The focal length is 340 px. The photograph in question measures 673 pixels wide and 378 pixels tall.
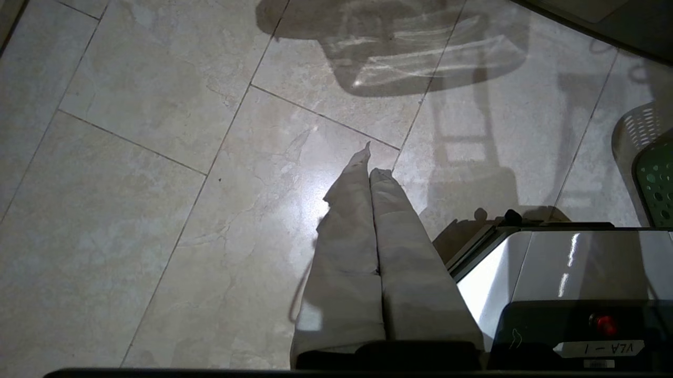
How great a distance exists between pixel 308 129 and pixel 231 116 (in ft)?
0.525

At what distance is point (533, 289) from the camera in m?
0.440

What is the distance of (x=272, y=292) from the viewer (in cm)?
69.2

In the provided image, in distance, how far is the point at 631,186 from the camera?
0.704 meters

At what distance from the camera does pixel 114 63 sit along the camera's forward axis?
708 millimetres

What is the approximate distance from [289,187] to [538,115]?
53.6 cm

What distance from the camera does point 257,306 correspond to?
691 mm

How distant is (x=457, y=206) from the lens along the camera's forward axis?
0.700 m

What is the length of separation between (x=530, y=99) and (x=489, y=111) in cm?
8.9

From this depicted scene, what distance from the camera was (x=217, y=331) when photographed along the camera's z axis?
690 millimetres

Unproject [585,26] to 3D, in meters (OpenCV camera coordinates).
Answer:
(0.508, -0.337, 0.695)

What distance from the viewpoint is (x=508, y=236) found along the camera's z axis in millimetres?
444

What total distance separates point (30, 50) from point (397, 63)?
75.7 cm

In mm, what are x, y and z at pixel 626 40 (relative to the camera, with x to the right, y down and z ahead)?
(585, -306, 691)

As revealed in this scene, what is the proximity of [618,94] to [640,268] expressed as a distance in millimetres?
450

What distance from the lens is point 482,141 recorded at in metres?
0.707

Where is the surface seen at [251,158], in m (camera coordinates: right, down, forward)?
(-0.175, -0.068, 0.703)

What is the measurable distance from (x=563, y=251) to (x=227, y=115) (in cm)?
62.8
